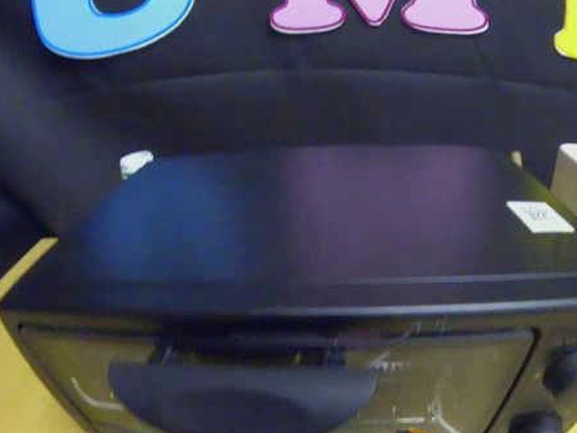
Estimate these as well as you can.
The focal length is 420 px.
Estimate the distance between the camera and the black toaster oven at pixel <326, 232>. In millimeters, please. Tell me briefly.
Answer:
Roughly 217 mm.
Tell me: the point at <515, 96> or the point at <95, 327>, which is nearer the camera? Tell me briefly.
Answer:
The point at <95, 327> is closest.
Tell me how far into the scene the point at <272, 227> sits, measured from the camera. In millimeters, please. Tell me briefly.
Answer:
I'd say 227 mm.
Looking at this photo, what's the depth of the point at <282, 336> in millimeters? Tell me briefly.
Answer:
164 mm, roughly.
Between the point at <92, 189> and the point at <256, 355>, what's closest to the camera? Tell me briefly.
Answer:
The point at <256, 355> is the nearer one.
